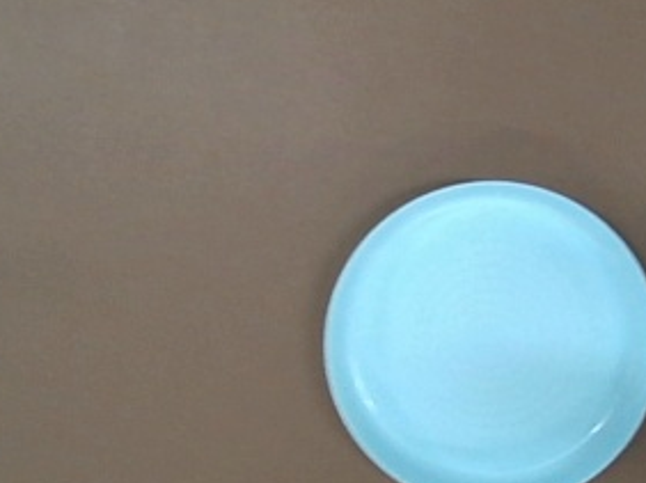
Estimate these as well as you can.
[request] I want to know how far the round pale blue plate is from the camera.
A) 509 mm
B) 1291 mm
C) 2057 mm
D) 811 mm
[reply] A
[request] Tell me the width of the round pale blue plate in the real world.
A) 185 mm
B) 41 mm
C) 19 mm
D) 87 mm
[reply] A
